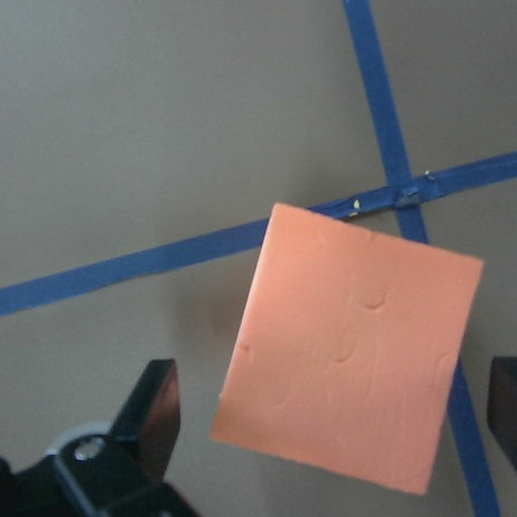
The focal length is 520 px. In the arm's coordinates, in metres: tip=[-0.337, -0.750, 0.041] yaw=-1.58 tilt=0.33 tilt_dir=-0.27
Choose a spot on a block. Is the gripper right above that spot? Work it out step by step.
Block: pixel (346, 353)
Going straight down, the gripper lands at: (332, 374)
Offset right in the picture ≈ 0.001 m
Offset up in the picture ≈ 0.008 m
Picture right, in the arm's axes = (cos(yaw), sin(yaw)) = (cos(-1.58), sin(-1.58)) = (-0.009, -1.000)
Picture up, in the arm's axes = (-sin(yaw), cos(yaw)) = (1.000, -0.009)
Move = offset right × picture right + offset up × picture up = 0.001 × (-0.009, -1.000) + 0.008 × (1.000, -0.009) = (0.008, -0.001) m
New position = tip + move = (-0.337, -0.750) + (0.008, -0.001) = (-0.329, -0.751) m
Distance to move = √(0.008² + (-0.001)²) = 0.008 m
Lined up (within 0.02 m)? 0.008 < 0.02, so yes
